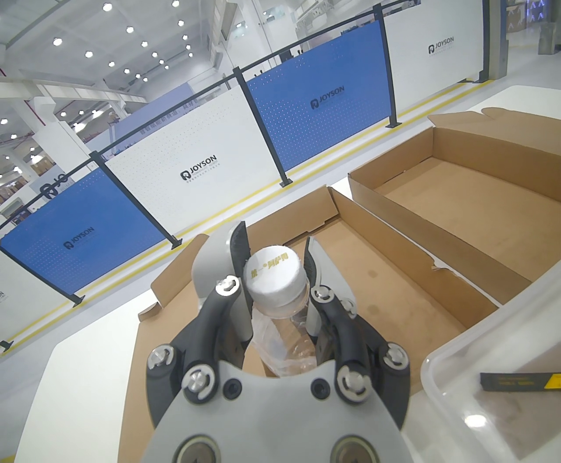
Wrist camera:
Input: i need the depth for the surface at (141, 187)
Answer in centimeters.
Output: 210.0 centimeters.
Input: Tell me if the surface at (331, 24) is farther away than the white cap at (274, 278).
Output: Yes.
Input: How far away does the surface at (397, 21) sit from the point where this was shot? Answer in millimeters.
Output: 1872 millimeters.
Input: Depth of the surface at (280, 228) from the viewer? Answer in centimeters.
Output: 40.9 centimeters.
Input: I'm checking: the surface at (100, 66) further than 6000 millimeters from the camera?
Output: No.
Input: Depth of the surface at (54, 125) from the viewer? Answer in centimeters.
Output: 239.1 centimeters.
